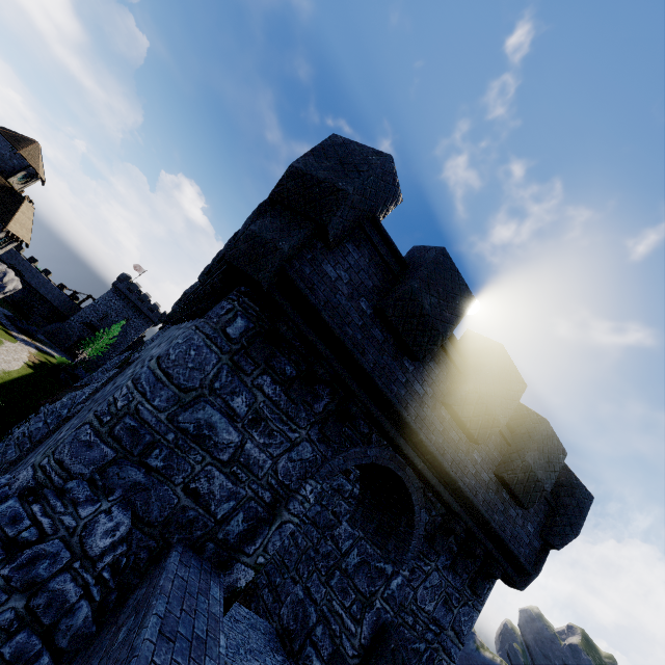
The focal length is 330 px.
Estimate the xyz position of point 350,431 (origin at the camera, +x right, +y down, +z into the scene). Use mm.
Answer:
(353, 1927, 6457)

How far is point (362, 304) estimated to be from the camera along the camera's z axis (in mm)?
6004

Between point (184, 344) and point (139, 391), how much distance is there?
2.95 ft

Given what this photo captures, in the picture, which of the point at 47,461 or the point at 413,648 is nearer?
the point at 47,461

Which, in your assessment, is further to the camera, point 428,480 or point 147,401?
point 428,480

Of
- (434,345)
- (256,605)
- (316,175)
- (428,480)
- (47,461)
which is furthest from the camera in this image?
(256,605)

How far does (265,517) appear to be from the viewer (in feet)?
18.5

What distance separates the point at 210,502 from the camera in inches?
205

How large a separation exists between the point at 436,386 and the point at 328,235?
3.80 meters

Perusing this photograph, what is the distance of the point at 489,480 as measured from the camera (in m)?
7.71

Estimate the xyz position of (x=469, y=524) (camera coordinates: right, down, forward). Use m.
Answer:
(3.07, 4.31, 7.47)

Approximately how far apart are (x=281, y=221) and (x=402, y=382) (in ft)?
12.1

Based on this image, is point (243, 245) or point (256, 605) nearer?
point (243, 245)

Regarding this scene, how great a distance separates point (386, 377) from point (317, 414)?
145 cm

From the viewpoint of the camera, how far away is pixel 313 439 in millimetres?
6070

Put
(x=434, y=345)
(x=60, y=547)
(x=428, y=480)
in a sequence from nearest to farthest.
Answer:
(x=60, y=547)
(x=434, y=345)
(x=428, y=480)

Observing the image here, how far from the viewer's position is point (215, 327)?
533 centimetres

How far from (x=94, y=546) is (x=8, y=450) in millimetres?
8877

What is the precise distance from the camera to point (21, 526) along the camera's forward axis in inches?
155

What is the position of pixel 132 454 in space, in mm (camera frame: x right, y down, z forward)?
(-2834, 1730, 4711)

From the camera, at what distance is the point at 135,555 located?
4.73 m

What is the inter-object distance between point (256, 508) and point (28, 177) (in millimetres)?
48407

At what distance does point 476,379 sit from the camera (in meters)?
6.77
